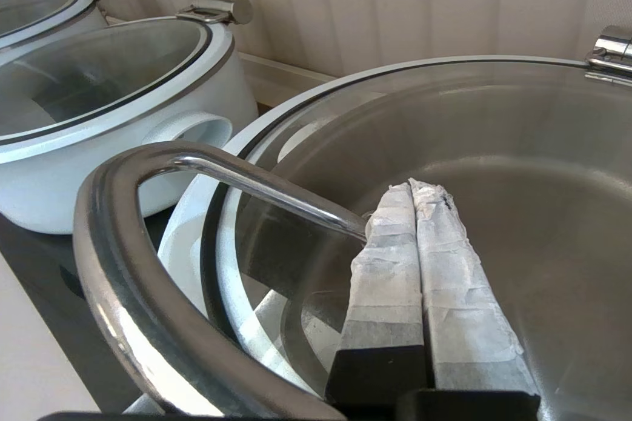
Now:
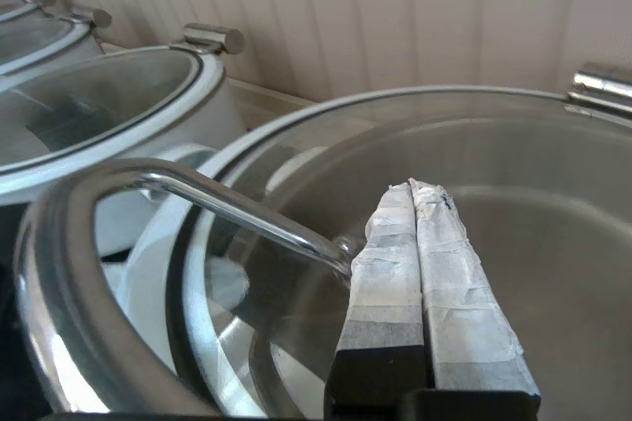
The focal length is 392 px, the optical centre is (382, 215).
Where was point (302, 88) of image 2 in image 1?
[312, 59]
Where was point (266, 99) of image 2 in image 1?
[276, 72]
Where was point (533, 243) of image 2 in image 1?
[550, 210]
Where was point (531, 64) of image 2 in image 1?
[550, 30]
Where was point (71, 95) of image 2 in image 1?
[77, 66]
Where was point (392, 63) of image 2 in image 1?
[405, 32]
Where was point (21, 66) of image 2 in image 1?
[26, 37]
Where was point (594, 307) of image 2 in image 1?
[612, 273]
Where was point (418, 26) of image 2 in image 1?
out of view
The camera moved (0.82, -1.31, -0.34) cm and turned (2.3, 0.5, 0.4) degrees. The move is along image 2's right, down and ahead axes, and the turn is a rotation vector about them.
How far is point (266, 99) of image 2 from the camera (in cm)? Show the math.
Same point in image 1: (276, 72)
Lens distortion: small
Without the rotation = (276, 72) rotated by (-2.3, -0.5, -0.4) degrees = (273, 90)
Disparity in y = 90 - 99 = -9 px, too small to triangulate
Estimated depth ≈ 60.1 cm
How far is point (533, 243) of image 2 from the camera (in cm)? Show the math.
Same point in image 1: (550, 210)
Lens distortion: small
Without the rotation = (550, 210) rotated by (-2.3, -0.5, -0.4) degrees = (546, 225)
Disparity in y = 225 - 243 = -18 px
Pixels from centre = 225 - 215 = 10 px
Depth = (focal length × move down - pixels from centre × move ahead) / disparity = (392 × (-1.31) - 10 × (-0.34)) / (-18) = (-513.52 - (-3.4)) / (-18) = -510.12 / (-18) = 28.3 cm
